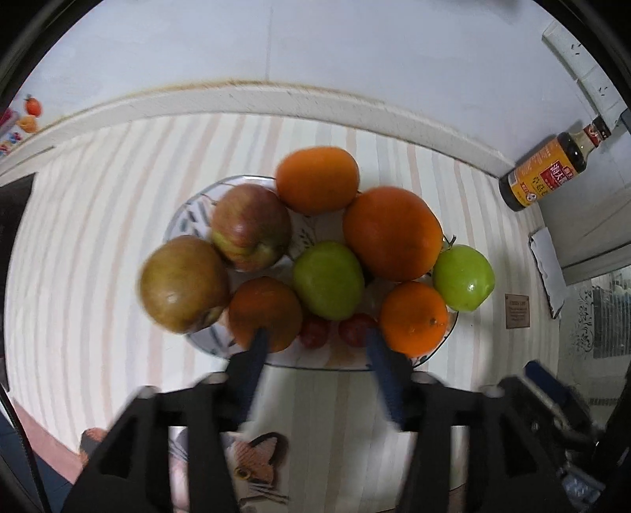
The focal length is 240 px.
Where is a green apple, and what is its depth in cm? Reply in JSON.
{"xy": [327, 273], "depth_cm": 15.9}
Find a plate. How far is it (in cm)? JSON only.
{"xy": [191, 219], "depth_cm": 18.5}
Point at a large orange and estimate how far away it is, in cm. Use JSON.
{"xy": [393, 230], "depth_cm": 15.4}
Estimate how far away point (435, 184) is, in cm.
26.9
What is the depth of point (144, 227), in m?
0.196
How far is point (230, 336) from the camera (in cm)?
17.5
